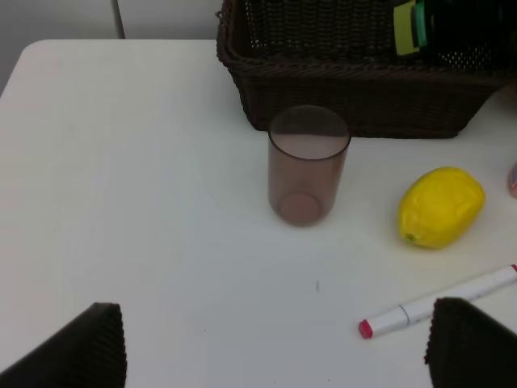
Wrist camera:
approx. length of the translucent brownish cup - 0.107 m
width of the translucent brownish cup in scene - 0.061 m
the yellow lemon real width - 0.079 m
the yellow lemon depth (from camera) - 0.407 m
